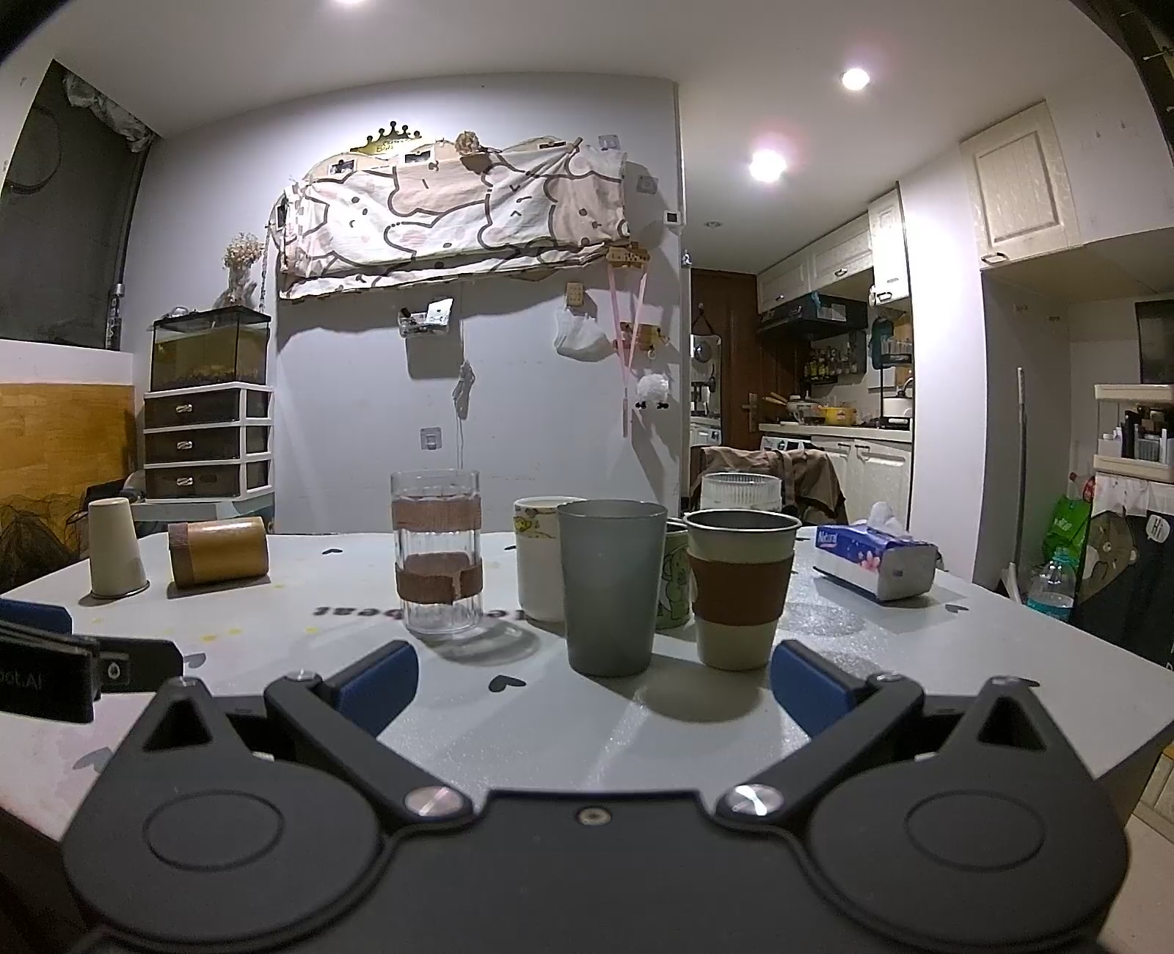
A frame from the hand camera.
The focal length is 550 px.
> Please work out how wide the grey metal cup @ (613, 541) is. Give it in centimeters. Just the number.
6.3
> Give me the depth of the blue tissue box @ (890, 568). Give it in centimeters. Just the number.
49.3
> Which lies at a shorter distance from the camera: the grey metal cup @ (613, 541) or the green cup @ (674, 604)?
grey metal cup
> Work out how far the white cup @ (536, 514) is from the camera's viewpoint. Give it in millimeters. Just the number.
450
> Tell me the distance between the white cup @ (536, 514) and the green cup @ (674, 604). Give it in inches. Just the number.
5.5
